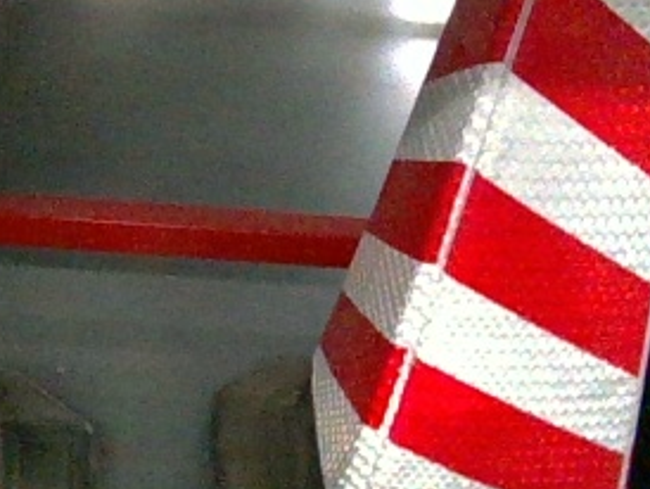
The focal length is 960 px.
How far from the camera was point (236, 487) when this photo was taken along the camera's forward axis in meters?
0.818

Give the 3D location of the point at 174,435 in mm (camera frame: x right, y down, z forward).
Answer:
(-144, 178, 887)

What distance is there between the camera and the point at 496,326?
629 millimetres

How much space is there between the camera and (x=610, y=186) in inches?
23.46

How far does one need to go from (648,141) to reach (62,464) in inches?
19.59

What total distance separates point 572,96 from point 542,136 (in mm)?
28

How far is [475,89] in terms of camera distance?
22.73 inches

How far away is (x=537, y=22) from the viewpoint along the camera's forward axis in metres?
0.547

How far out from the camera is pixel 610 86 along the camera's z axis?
568 millimetres

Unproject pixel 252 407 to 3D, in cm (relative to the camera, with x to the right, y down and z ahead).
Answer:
(-7.2, 15.3, 90.5)

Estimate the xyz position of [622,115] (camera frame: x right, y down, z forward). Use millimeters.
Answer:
(166, -75, 578)

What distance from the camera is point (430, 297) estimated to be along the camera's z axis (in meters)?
0.619

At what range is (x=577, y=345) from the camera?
2.111 ft

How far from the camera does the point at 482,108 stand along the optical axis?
57.2cm

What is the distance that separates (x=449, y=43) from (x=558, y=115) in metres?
0.089

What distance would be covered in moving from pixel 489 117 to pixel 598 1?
84 millimetres
